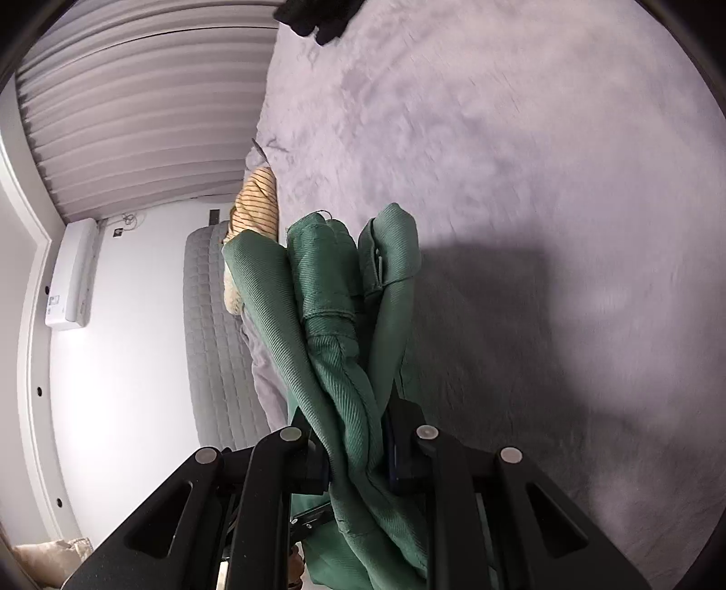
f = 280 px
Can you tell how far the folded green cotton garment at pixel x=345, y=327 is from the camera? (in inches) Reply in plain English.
Around 3.4 inches.

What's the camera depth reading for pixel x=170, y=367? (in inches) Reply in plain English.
59.4 inches.

